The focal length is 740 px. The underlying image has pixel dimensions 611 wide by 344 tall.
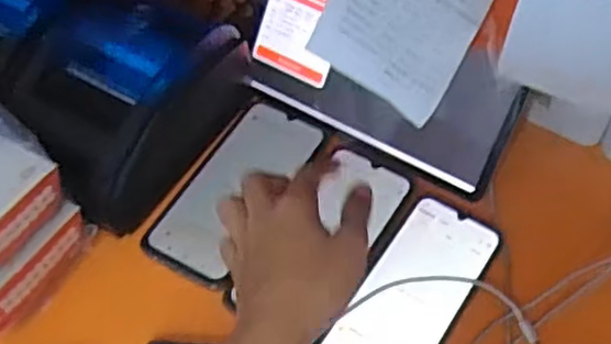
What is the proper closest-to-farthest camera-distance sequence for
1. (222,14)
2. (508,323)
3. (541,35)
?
(541,35) < (508,323) < (222,14)

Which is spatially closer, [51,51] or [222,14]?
[51,51]

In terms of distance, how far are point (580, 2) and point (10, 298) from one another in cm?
43.7

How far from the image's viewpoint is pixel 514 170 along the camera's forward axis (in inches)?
23.80

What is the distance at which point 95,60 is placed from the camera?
593 mm

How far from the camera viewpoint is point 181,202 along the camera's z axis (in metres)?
0.610

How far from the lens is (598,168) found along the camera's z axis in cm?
59.7

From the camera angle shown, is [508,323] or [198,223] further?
[198,223]

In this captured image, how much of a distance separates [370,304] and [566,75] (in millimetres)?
285

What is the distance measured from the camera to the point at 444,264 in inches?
22.23

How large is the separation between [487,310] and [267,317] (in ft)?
0.646

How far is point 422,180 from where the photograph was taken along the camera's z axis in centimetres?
60.2

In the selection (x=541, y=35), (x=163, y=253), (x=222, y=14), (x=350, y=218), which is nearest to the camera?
(x=541, y=35)

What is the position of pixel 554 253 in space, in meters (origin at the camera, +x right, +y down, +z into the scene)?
(0.194, 0.064, 0.555)

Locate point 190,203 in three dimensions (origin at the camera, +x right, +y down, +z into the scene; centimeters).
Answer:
(-9.1, 2.6, 60.7)

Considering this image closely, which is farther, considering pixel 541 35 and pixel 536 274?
pixel 536 274

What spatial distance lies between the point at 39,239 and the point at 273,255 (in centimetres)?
19.3

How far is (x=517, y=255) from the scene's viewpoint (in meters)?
0.560

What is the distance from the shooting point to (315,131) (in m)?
0.633

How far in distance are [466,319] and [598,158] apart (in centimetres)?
19.1

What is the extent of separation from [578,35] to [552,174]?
1.038 feet

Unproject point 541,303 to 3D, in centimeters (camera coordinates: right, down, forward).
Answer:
(17.6, 9.9, 53.2)

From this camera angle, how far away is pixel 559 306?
0.532 metres
